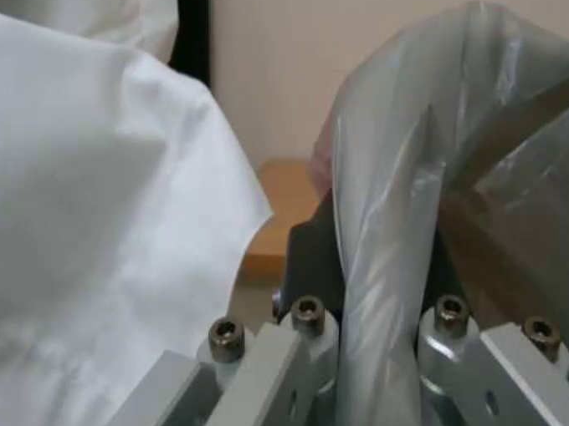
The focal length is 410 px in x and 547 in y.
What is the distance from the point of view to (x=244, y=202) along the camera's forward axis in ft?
0.393

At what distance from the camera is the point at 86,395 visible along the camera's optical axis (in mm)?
114

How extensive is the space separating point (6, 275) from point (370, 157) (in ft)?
0.310

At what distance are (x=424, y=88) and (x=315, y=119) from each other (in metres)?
0.546

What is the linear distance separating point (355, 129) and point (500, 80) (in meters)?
0.041

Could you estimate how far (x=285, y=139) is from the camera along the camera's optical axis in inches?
25.93

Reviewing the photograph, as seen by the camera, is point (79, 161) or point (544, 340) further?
point (79, 161)

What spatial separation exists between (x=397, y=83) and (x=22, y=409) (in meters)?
0.115

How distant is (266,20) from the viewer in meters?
0.626

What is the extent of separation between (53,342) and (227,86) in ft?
1.878

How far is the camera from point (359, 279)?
0.331ft

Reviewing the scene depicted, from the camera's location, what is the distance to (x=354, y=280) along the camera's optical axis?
0.335 feet

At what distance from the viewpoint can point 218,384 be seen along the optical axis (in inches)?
3.67

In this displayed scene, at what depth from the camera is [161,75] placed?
0.436 ft

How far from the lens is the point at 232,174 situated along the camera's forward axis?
0.122 metres

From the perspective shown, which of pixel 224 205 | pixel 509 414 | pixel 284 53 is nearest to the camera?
pixel 509 414

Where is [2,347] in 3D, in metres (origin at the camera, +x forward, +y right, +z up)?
(0.106, -0.069, -0.025)

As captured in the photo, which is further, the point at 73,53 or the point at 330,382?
the point at 73,53

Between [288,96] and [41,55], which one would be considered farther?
[288,96]

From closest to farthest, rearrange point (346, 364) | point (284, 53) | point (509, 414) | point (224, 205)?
point (509, 414), point (346, 364), point (224, 205), point (284, 53)

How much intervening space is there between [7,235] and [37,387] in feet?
0.098

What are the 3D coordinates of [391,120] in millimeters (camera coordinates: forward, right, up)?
(108, 29, 19)

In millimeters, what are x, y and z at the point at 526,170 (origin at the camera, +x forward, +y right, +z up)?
(129, 81, 11)
